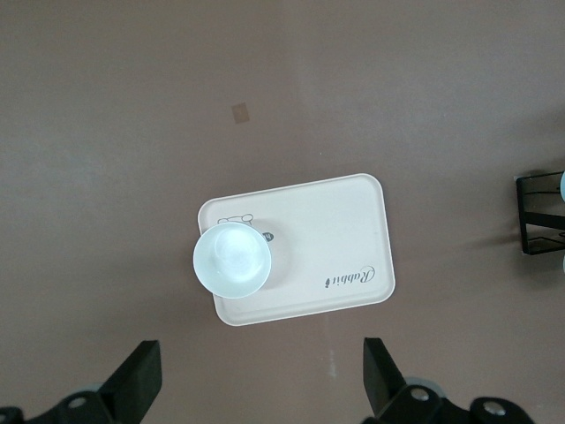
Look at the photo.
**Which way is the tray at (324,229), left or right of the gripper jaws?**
right

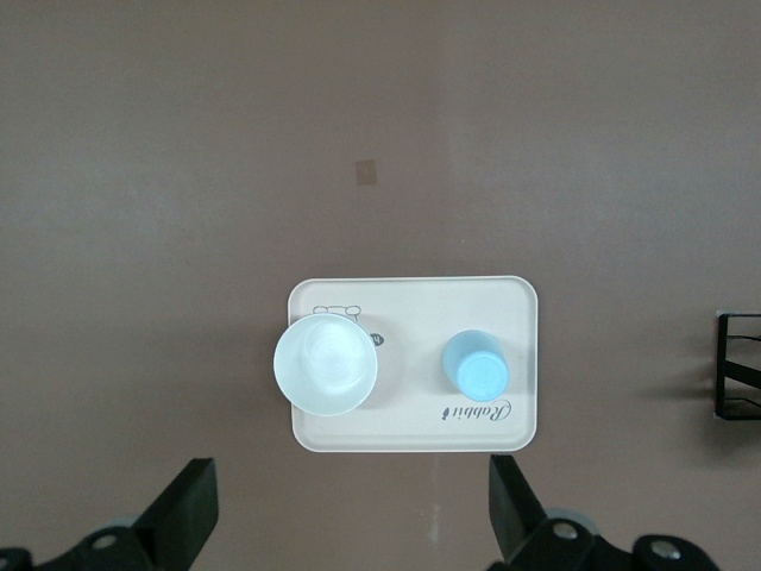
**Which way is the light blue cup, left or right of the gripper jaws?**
right

